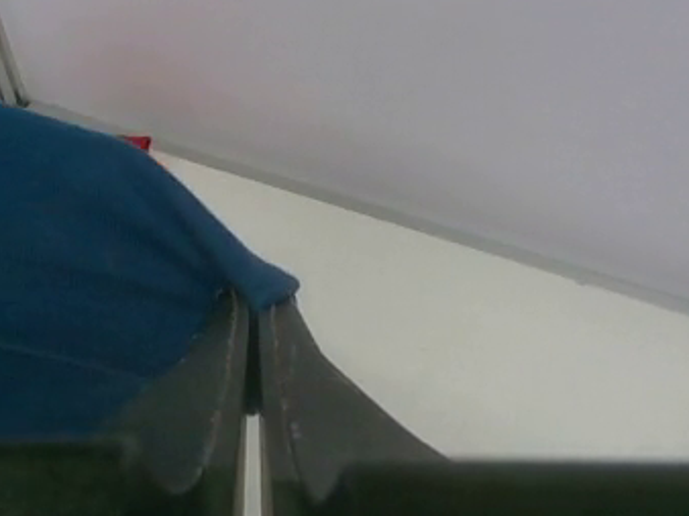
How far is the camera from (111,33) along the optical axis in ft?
2.837

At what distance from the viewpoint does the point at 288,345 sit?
11.5 cm

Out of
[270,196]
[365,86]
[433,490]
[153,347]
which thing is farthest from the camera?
[270,196]

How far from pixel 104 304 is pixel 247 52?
683 millimetres

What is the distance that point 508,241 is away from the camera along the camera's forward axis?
0.860 m

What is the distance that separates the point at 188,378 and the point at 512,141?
701mm

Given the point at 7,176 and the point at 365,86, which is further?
the point at 365,86

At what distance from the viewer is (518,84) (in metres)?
0.718

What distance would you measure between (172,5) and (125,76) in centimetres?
14.0

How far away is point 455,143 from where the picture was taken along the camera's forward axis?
795 millimetres

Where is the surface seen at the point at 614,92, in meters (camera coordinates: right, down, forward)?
(0.228, -0.140, 0.692)

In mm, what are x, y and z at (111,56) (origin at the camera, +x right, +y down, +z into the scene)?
(-262, -232, 890)

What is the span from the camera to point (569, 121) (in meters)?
0.728

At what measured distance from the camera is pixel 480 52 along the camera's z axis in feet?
2.328

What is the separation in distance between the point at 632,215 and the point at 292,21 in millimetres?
368

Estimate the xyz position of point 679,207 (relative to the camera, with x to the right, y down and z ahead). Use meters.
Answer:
(0.303, -0.048, 0.753)

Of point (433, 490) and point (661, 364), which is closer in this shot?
point (433, 490)

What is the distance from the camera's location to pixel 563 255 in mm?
849

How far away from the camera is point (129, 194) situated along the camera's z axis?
16.1 centimetres

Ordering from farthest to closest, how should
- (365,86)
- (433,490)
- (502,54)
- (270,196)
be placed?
1. (270,196)
2. (365,86)
3. (502,54)
4. (433,490)

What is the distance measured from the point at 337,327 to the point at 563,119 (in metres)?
0.280

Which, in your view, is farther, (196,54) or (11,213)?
(196,54)

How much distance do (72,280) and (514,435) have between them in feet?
1.984
